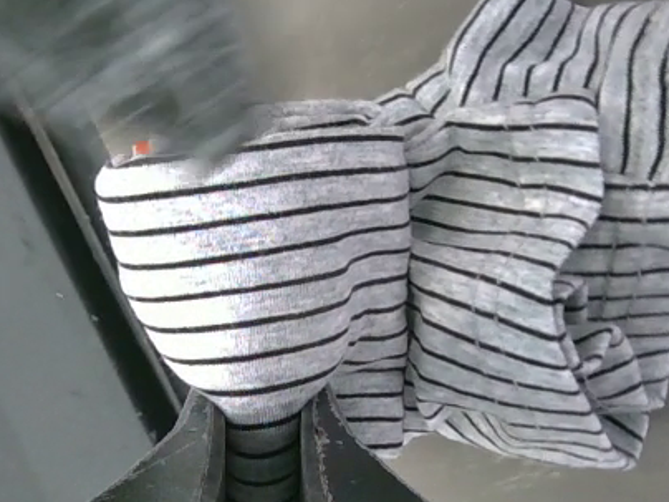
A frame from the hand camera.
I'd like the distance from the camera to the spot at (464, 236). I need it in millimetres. 132 mm.
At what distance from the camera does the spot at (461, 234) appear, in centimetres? 13.2 cm.
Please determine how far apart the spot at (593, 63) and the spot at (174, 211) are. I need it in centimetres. 8.6 cm.
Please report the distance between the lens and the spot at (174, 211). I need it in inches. 4.3 in.
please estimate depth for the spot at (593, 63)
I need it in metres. 0.133 m.
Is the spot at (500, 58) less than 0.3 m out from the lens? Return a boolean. True
